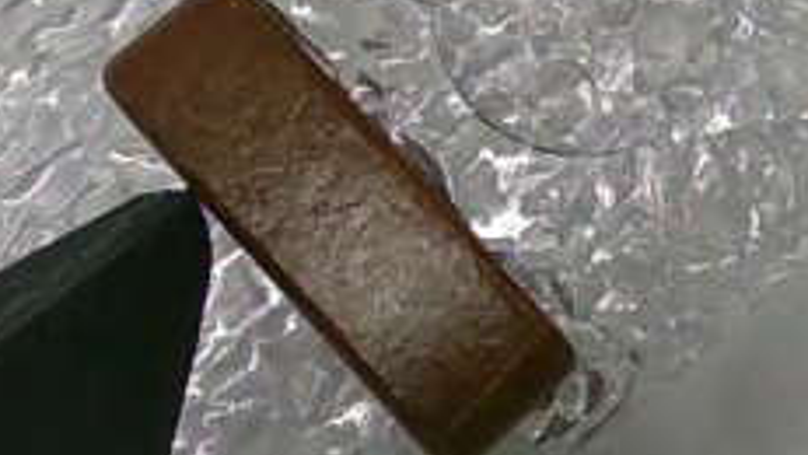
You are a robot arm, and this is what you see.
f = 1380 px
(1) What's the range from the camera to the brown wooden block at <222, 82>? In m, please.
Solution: 0.15 meters.
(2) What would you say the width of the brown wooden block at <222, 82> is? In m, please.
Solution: 0.02 meters.
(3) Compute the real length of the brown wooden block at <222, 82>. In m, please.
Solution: 0.06 meters.
